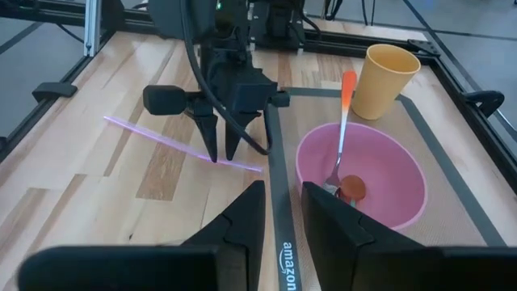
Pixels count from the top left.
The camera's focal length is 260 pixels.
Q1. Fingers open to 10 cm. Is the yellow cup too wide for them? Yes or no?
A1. no

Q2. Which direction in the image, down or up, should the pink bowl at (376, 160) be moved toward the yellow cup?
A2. up

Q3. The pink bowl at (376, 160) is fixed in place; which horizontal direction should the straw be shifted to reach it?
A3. right

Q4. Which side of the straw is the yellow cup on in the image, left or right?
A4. right

